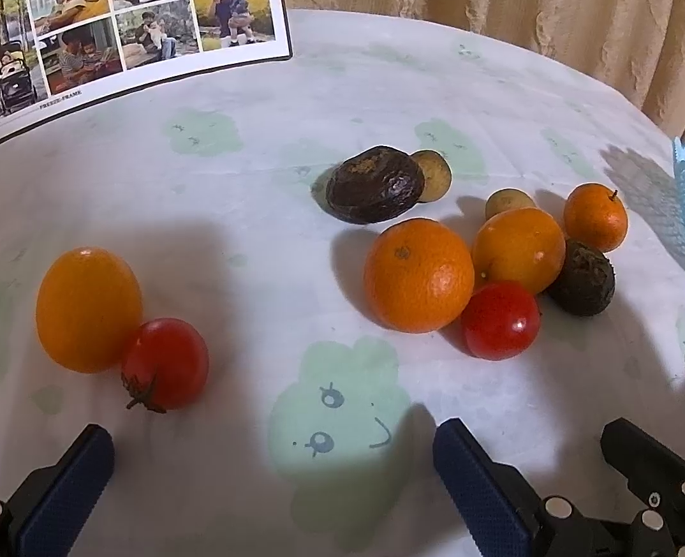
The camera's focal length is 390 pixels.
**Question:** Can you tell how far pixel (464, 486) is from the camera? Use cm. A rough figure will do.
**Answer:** 9 cm.

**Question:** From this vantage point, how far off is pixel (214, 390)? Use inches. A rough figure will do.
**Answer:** 5 in.

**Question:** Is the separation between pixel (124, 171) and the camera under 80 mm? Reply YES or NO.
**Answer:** NO.

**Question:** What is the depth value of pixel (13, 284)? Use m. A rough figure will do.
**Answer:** 0.13 m.

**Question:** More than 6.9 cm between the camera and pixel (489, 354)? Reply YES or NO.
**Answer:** YES.

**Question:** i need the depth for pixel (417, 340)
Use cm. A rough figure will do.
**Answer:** 14 cm.

